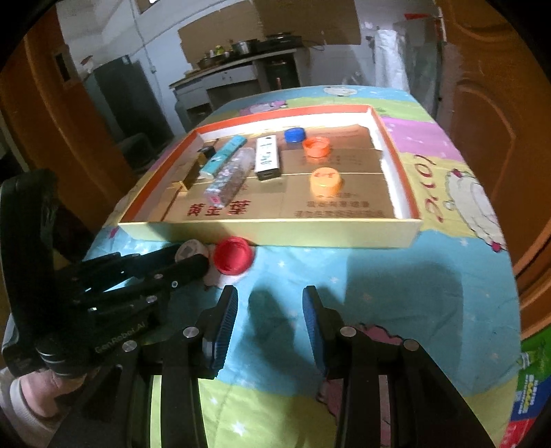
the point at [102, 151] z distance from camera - 0.263 m
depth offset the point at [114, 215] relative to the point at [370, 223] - 0.158 m
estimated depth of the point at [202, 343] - 0.075 m
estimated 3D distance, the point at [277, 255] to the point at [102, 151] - 0.356 m
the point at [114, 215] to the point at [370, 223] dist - 0.362 m
